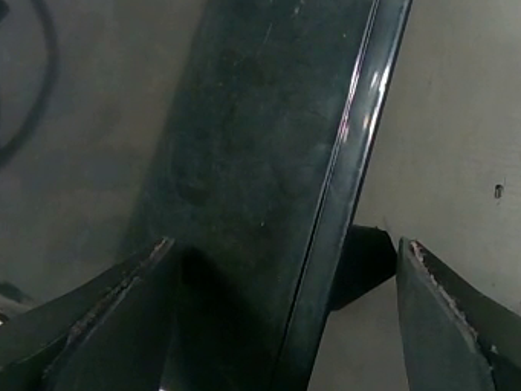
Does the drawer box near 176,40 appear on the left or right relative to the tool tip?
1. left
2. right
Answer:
1.
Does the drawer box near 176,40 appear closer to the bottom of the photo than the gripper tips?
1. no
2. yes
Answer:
1.
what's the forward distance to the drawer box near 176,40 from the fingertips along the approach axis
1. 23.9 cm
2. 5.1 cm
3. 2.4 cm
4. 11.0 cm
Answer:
2.
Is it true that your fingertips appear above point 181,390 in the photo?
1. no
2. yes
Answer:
2.
